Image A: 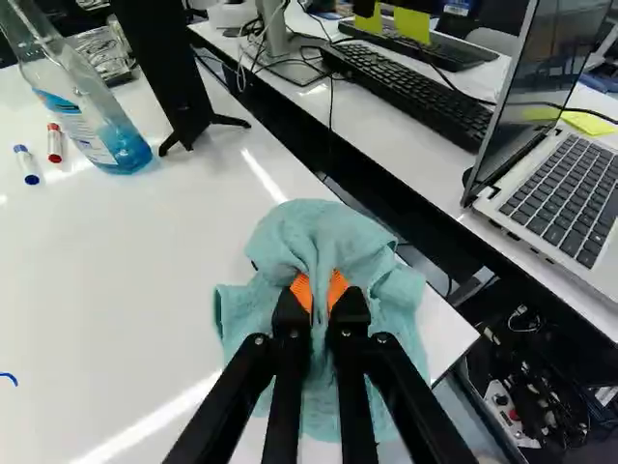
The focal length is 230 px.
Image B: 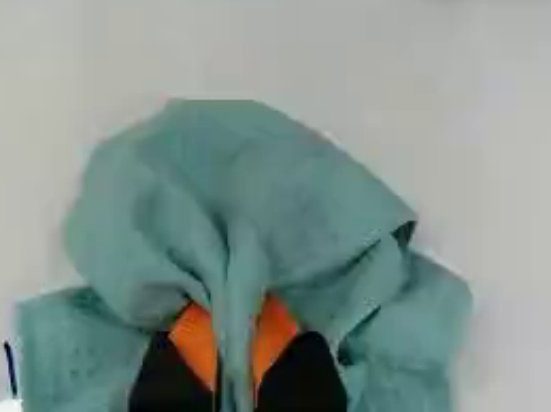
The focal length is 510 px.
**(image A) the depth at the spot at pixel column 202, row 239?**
Approximately 277 mm.

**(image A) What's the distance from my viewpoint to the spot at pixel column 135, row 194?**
Approximately 319 mm.

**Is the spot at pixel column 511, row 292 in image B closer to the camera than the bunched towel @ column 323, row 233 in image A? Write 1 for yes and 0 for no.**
0

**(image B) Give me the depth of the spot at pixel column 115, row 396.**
Approximately 162 mm.

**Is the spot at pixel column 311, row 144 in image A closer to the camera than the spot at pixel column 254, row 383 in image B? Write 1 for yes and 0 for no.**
0

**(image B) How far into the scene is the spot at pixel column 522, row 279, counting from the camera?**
Approximately 236 mm.

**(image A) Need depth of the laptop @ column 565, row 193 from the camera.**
Approximately 285 mm.

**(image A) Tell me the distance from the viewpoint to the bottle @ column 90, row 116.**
Approximately 270 mm.

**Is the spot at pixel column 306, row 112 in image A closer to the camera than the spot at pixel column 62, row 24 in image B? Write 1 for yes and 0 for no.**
0

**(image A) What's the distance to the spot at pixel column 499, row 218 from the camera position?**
Approximately 259 mm.

